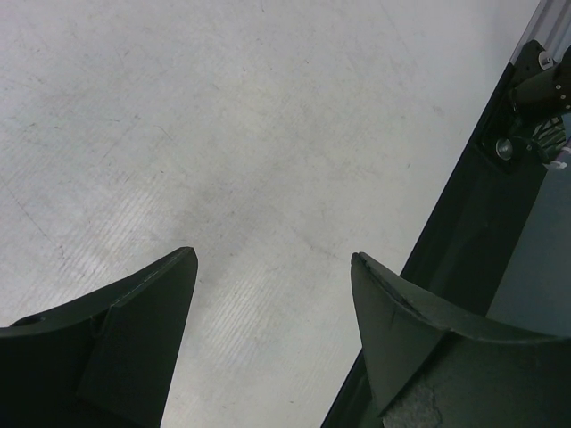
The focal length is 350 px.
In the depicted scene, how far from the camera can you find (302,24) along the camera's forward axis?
378 millimetres

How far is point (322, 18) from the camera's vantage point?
0.39m

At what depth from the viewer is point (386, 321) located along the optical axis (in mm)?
97

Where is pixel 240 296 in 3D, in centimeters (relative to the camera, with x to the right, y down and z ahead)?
(-4.1, 7.5, 33.4)

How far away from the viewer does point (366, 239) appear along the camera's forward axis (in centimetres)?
38.4

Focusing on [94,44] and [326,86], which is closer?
[94,44]

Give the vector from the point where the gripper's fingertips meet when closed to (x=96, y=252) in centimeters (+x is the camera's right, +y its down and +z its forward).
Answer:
(-15.4, 1.2, 14.6)

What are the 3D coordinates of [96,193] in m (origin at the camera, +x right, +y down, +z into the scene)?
(-0.160, -0.021, 0.299)

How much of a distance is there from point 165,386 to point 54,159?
0.834ft

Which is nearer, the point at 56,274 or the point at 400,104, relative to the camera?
the point at 56,274

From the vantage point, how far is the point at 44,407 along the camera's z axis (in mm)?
62

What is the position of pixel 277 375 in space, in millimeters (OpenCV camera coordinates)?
(-6, 154, 340)

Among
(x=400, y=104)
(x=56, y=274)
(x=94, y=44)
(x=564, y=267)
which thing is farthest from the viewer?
(x=564, y=267)

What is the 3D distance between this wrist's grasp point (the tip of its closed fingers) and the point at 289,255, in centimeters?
20.5

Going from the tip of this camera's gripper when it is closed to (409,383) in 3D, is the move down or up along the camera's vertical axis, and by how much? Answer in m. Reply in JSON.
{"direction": "down", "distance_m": 0.021}

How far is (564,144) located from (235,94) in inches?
18.61

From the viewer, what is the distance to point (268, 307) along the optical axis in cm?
34.2

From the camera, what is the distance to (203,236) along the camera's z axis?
1.072ft

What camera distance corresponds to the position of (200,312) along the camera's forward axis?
320mm

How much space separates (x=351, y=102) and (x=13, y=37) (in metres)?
0.32

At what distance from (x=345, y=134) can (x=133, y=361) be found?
339 mm

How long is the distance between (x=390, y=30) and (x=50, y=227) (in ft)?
1.37

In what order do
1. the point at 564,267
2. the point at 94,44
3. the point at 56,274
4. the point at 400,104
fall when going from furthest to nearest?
the point at 564,267 > the point at 400,104 > the point at 94,44 > the point at 56,274

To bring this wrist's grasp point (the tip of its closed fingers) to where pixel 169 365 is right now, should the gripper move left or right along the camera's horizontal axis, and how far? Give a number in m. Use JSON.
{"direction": "left", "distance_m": 0.034}

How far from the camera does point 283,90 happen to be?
14.36 inches

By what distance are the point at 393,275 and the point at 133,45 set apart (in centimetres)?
32.2
